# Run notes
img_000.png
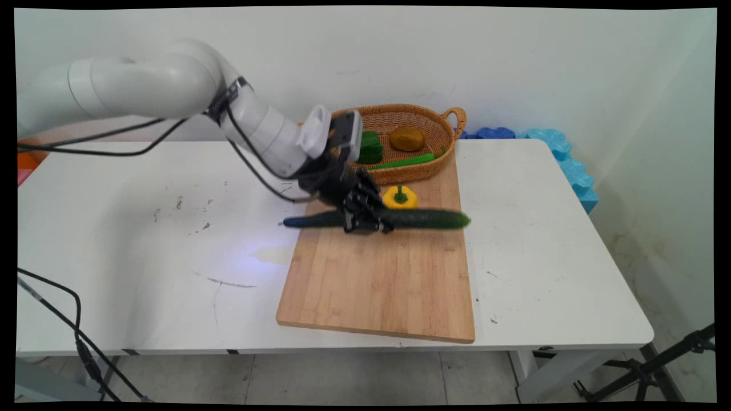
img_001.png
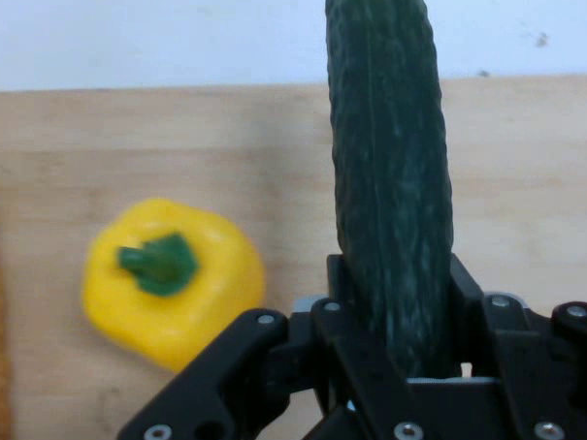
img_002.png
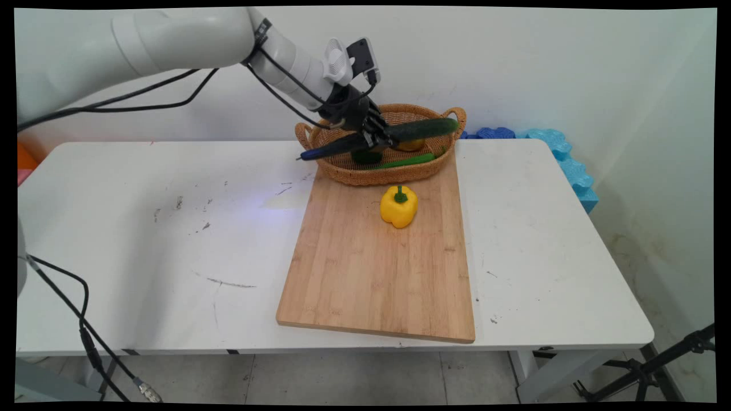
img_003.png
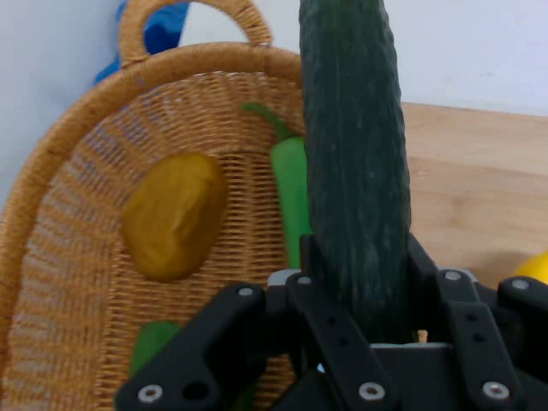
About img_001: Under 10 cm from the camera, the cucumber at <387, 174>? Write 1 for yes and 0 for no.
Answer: 0
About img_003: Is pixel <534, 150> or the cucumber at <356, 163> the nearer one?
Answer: the cucumber at <356, 163>
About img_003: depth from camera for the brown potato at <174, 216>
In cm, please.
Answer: roughly 35.4 cm
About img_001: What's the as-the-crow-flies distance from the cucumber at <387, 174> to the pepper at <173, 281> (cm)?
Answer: roughly 14.0 cm
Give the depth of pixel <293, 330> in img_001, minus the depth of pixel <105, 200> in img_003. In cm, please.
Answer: -24.8 cm
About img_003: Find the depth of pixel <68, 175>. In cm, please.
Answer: roughly 37.3 cm
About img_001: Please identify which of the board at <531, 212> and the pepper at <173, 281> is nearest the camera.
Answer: the pepper
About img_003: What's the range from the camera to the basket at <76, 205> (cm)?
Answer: roughly 38.1 cm
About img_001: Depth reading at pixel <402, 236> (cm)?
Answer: roughly 15.9 cm
